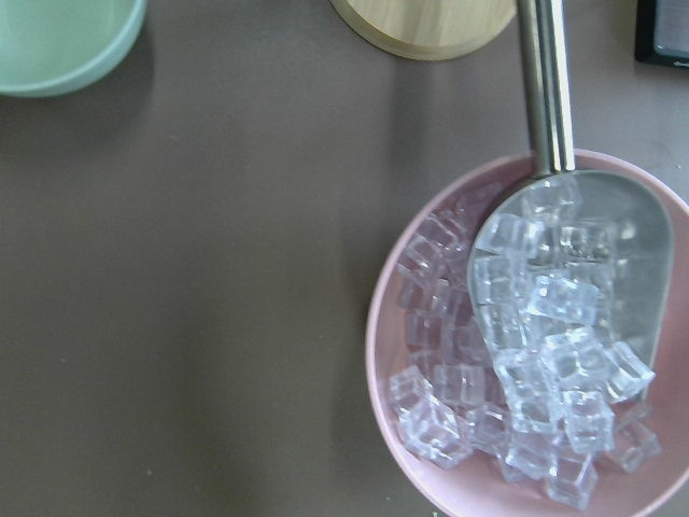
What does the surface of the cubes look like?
The cubes look smooth, clear and shiny.

Estimate how far from the lens pixel (351, 419) is. Reply in plain English.
In camera coordinates, pixel (351, 419) has a depth of 0.330m.

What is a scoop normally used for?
It is used for picking up and moving loose items or material.

Quick one: depth of pixel (62, 88)? Reply in plain English.
Measured from the camera, pixel (62, 88) is 0.273m away.

The metal scoop at (643, 248) closer than pixel (350, 456)? Answer yes or no.
Yes.

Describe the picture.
A metal scoop rests among clear plastic-looking cubes in a pink bowl on a dark table, with a pale green container and a round wooden object at the top edge.

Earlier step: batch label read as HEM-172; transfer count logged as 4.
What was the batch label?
HEM-172

